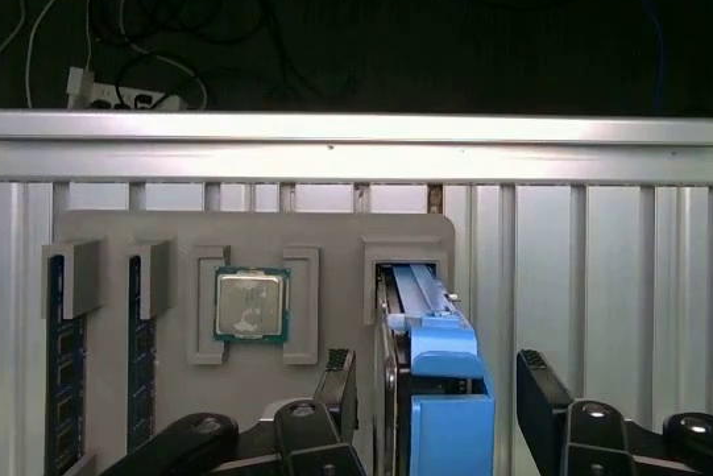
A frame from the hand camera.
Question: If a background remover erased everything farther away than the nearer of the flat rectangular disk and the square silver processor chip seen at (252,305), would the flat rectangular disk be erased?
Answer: no

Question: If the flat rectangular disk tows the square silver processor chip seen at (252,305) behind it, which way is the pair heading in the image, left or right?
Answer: right

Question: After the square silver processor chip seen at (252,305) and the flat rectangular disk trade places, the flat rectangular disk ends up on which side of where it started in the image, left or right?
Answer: left

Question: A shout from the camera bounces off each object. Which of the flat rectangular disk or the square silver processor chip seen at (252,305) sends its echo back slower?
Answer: the square silver processor chip

